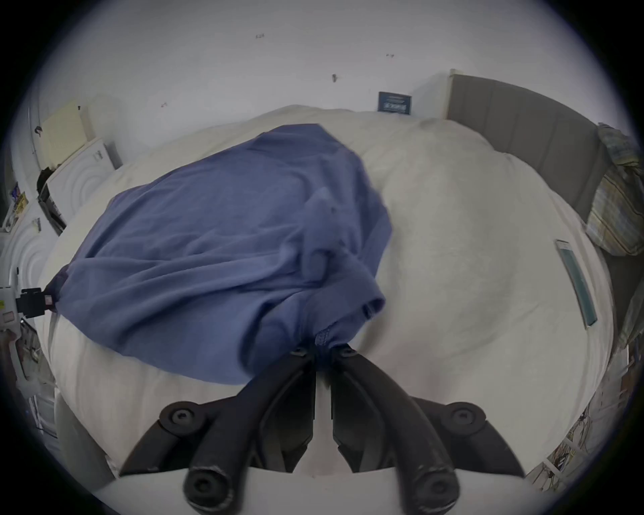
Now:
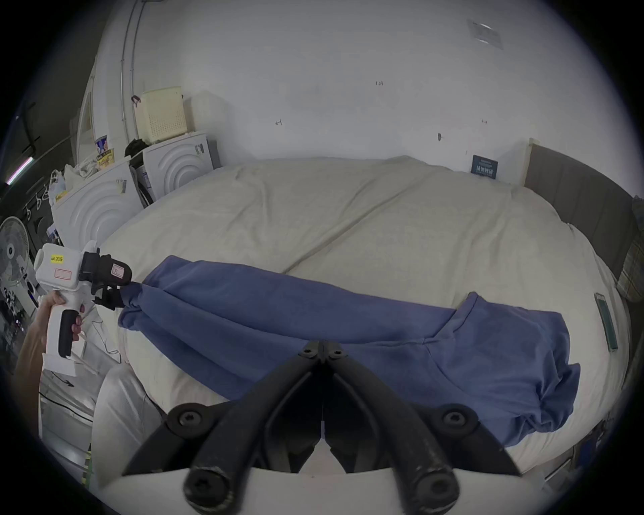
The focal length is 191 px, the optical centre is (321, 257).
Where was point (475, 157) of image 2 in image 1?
[381, 94]
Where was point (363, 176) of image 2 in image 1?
[221, 140]
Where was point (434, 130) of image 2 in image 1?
[327, 72]
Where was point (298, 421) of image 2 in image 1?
on the gripper
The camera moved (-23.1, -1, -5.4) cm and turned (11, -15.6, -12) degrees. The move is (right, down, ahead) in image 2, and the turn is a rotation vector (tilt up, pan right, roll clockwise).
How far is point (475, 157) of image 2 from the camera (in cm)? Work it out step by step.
In image 1: (381, 94)
Lens distortion: too large to triangulate
Depth ≈ 74.6 cm
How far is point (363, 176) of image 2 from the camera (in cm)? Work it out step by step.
In image 1: (221, 140)
Lens distortion: too large to triangulate
Depth ≈ 60.1 cm
